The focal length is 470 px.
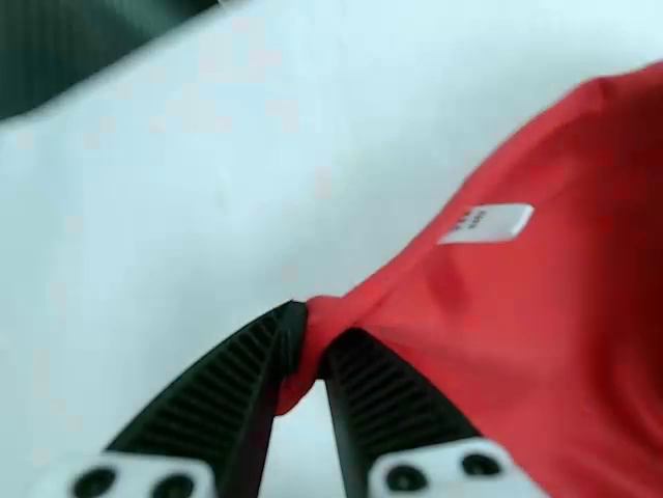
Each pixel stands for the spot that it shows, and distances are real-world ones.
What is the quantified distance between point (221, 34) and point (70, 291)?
0.791 feet

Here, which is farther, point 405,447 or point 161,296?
point 161,296

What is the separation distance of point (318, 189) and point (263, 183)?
1.73 inches

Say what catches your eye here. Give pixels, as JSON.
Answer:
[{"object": "white label", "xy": [486, 221]}, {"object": "red shirt", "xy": [540, 332]}]

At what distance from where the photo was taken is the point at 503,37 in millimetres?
301

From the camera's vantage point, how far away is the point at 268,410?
0.353 feet

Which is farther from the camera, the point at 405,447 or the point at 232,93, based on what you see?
the point at 232,93

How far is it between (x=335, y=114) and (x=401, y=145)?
0.055 meters

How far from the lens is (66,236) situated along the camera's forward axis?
40.2 cm

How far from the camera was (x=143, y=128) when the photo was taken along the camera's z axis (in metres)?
0.392

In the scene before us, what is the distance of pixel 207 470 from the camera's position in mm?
73

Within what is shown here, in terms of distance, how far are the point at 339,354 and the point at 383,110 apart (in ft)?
0.793

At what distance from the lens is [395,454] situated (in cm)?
8.1

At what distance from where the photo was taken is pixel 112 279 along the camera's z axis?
378 millimetres

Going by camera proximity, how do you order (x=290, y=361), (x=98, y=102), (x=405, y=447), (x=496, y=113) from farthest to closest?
(x=98, y=102) > (x=496, y=113) > (x=290, y=361) > (x=405, y=447)

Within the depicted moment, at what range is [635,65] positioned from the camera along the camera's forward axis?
0.897 feet

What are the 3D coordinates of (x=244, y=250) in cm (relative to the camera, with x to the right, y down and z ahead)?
(-5.5, 0.5, 34.5)

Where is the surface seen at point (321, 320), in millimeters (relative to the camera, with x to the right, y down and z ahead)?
(0, 20, 125)
